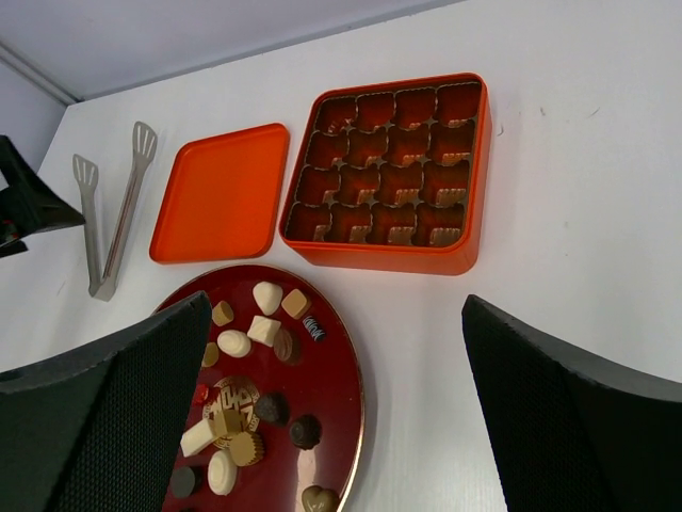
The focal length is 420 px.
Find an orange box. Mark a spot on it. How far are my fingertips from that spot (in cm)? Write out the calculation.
Where the fingertips would meet: pixel (334, 306), depth ~ 14.9 cm
Orange box: pixel (427, 127), depth ~ 39.8 cm
Ahead = object depth - fingertip depth = 39.8 - 14.9 = 24.9 cm
Right of the fingertips ~ 8.4 cm
Down from the fingertips ~ -14.0 cm
Distance = sqrt(ahead**2 + right**2 + down**2) = sqrt(24.9**2 + 8.4**2 + (-14.0)**2) = 29.8 cm
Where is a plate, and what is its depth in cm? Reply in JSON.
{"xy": [323, 386], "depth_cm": 38.8}
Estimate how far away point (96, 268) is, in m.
0.585
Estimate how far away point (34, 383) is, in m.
0.071
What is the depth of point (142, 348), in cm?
10.0
